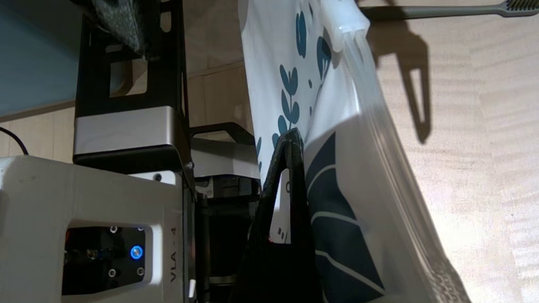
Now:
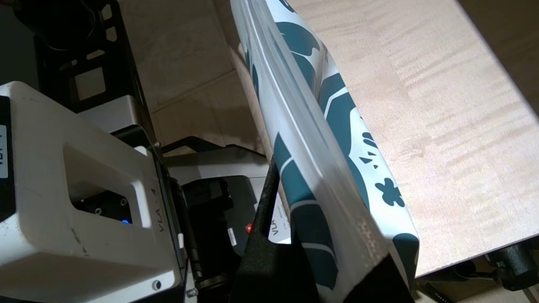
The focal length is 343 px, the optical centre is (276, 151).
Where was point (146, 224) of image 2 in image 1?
[157, 278]
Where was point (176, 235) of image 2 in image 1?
[188, 281]
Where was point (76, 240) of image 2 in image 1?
out of view
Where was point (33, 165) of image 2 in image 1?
[17, 279]
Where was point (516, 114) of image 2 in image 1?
out of view
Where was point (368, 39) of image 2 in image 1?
[482, 185]
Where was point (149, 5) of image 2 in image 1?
out of view
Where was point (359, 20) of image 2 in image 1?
[478, 152]
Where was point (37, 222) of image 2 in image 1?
out of view
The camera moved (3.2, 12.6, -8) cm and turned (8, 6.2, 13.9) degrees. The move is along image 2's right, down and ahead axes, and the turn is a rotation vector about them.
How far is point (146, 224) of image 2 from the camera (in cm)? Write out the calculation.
Same point in image 1: (157, 278)
Lens distortion: small
Corrected for the turn = (157, 278) rotated by (-8, -6.2, -13.9) degrees = (148, 376)
Disparity in y = 376 - 224 = 152 px
Pixels from centre = 376 - 151 = 225 px
Depth = (focal length * move down - pixels from centre * move ahead) / disparity = (343 * 12.6 - 225 * (-8)) / 152 = (4321.8 - (-1800)) / 152 = 6121.8 / 152 = 40.3 cm
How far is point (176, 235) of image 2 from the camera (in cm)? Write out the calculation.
Same point in image 1: (188, 281)
Lens distortion: small
Corrected for the turn = (188, 281) rotated by (-8, -6.2, -13.9) degrees = (184, 368)
Disparity in y = 368 - 235 = 133 px
Pixels from centre = 368 - 151 = 217 px
Depth = (focal length * move down - pixels from centre * move ahead) / disparity = (343 * 12.6 - 217 * (-8)) / 133 = (4321.8 - (-1736)) / 133 = 6057.8 / 133 = 45.5 cm
